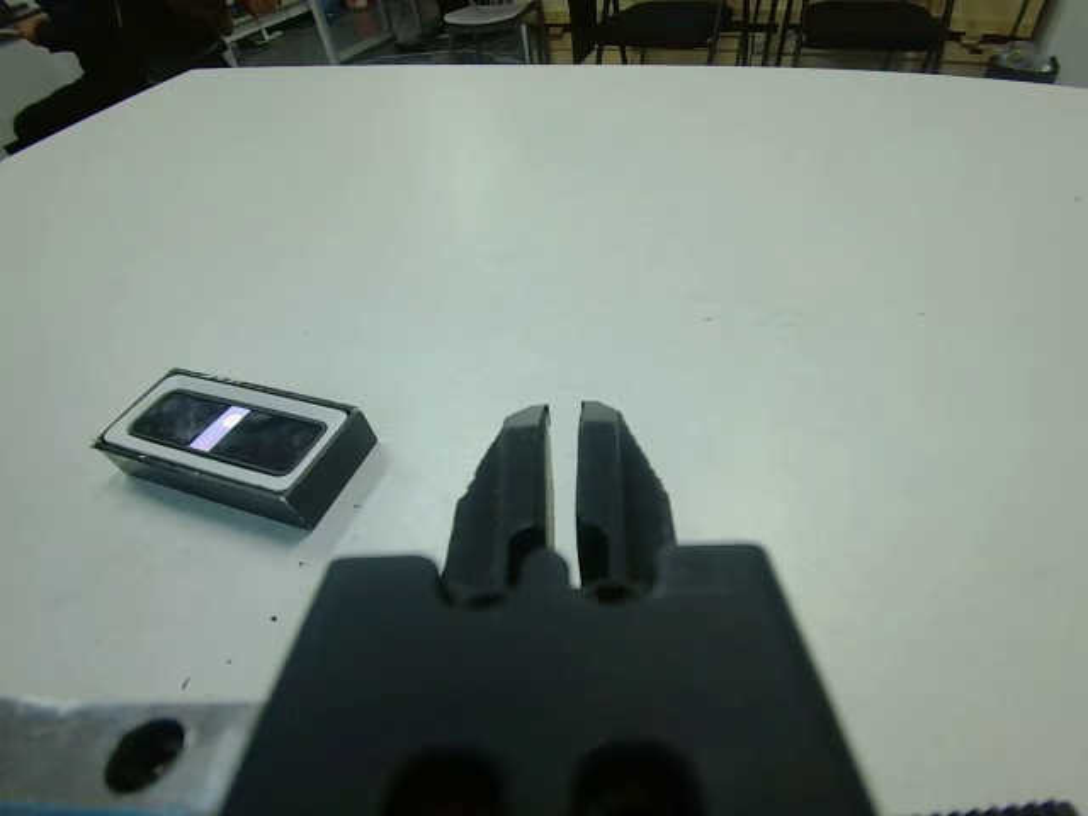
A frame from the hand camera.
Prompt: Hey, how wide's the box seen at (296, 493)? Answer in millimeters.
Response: Around 52 mm, I'd say.

